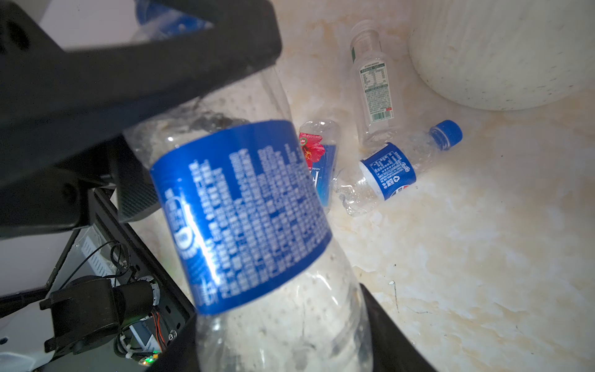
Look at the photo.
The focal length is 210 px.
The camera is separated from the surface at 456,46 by 20 cm.
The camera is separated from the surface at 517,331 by 22 cm.
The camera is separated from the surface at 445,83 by 26 cm.
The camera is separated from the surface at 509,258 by 23 cm.
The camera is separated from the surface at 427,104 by 29 cm.
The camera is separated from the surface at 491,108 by 25 cm.
